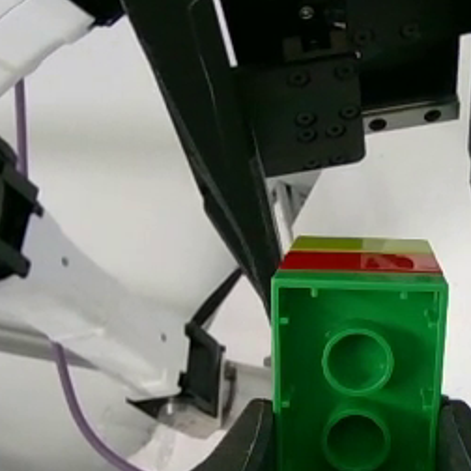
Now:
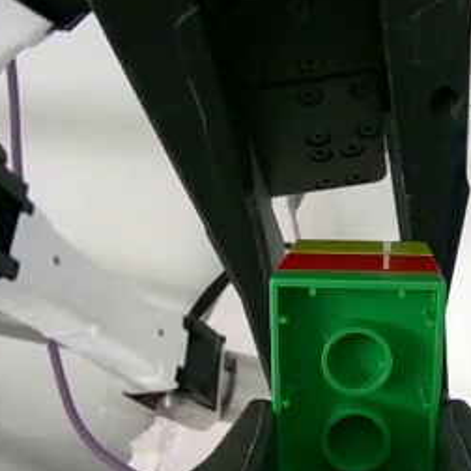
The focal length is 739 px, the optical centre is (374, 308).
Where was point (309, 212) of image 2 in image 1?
[305, 218]
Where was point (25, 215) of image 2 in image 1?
[35, 217]
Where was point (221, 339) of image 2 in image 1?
[221, 348]
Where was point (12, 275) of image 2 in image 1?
[23, 273]
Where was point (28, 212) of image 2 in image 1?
[39, 213]
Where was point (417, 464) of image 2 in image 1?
on the gripper
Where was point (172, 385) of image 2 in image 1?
[175, 391]
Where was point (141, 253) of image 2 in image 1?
[139, 269]
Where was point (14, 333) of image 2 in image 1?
[14, 349]
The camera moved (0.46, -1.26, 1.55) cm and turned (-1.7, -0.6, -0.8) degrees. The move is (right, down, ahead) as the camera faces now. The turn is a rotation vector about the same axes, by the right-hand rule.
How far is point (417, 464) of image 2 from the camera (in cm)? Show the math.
Match in image 1: it moves with the camera, so can't triangulate
Depth ≈ 10.5 cm
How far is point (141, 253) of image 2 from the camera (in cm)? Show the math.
Match in image 1: (139, 269)
Lens distortion: small
Without the rotation = (139, 269) rotated by (1.7, 0.6, 0.8) degrees = (148, 244)
Disparity in y = 244 − 253 = -9 px, too small to triangulate
Depth ≈ 100.2 cm
